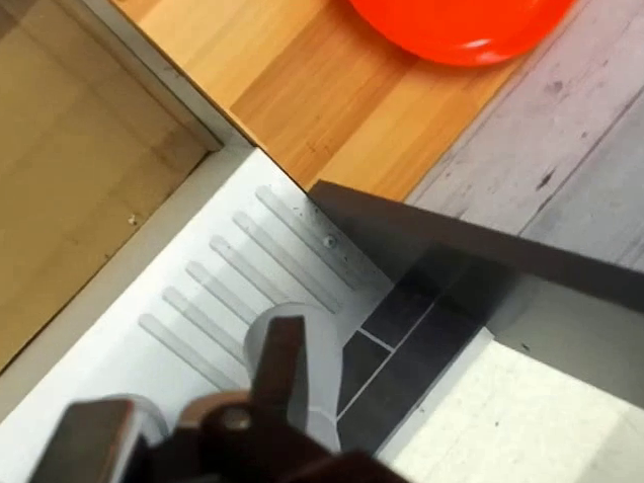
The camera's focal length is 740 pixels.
Tell me the depth offset from the surface at column 221, row 273 to the surface at column 64, row 293. Answer in mm. Roughly is fine. Number only.
Answer:
65
Would the surface at column 468, row 105 be more than 250mm from the camera in this shot?
Answer:
yes
Work out how far the surface at column 468, row 105 is from the surface at column 221, row 273. Answer in mm. Roughly is fine. Number only.
Answer:
171
Depth to the surface at column 313, row 122, please. Answer in mm. Roughly is fine. Number only.
Answer:
405
Give me the depth of the surface at column 377, row 83. Answer in mm. Roughly is fine. Number only.
Answer:
412
